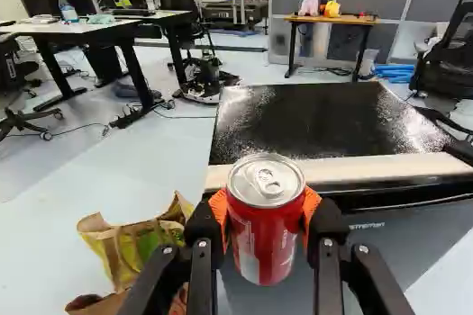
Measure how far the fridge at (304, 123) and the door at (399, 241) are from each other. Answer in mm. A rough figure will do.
~275 millimetres
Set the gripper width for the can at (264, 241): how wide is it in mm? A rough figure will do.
Looks like 47 millimetres.
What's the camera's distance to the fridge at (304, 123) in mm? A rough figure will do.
It's 447 millimetres away.
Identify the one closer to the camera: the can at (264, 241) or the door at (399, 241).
Should be the can.
